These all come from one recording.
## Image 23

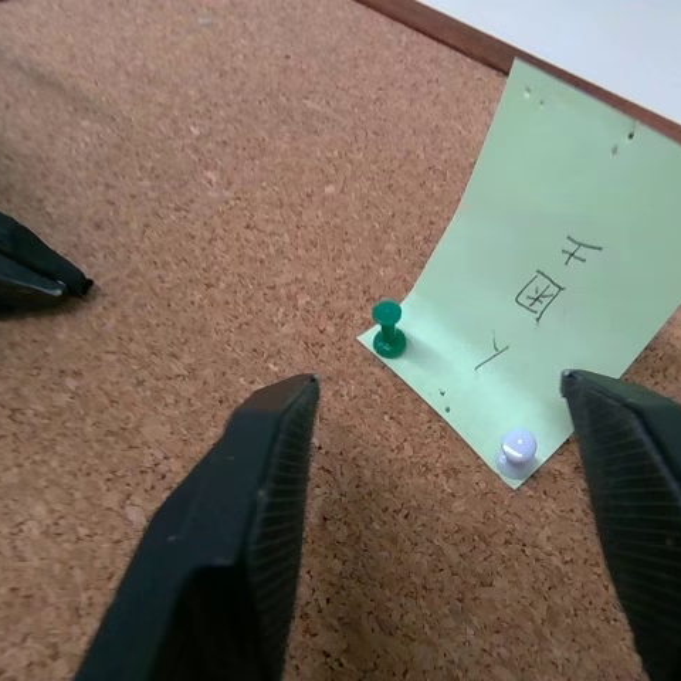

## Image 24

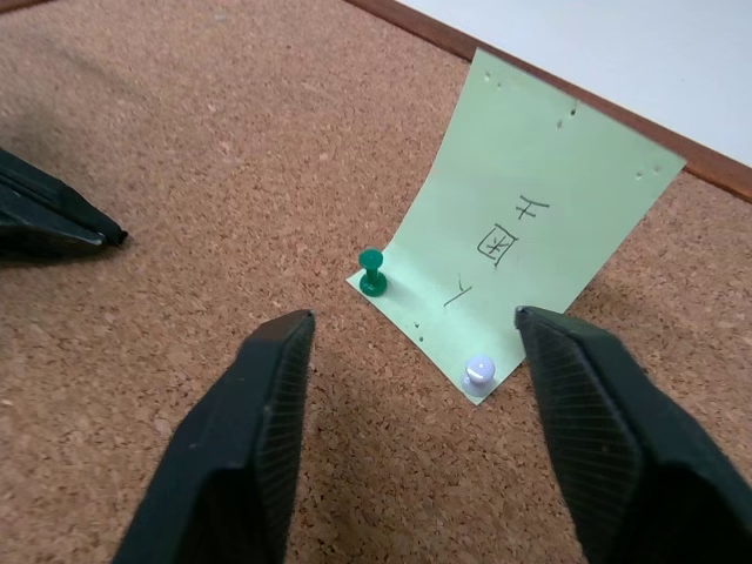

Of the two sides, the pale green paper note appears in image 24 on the right.
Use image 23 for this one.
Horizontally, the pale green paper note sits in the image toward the right.
